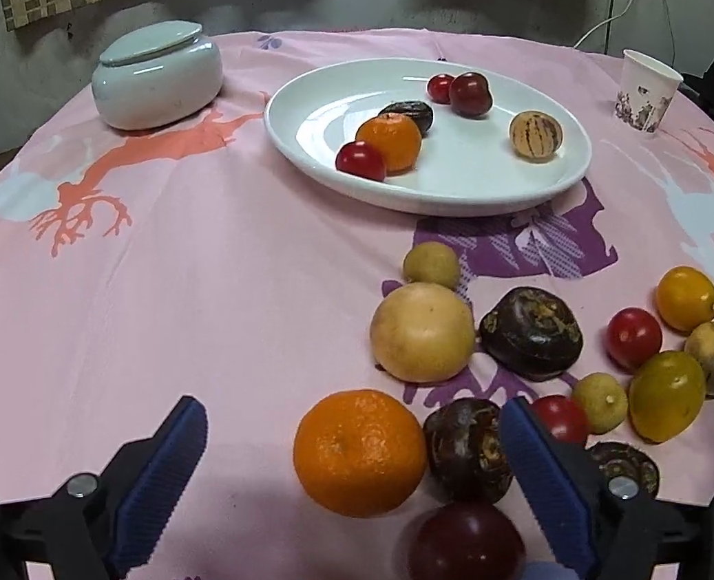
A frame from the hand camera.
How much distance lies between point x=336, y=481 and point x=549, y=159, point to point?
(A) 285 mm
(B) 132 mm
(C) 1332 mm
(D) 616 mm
A
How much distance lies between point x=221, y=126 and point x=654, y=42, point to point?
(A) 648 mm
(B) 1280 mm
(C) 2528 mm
B
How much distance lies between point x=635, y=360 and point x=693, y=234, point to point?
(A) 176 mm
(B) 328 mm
A
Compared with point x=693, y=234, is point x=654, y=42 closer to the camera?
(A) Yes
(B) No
B
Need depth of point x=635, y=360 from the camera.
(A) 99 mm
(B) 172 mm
B
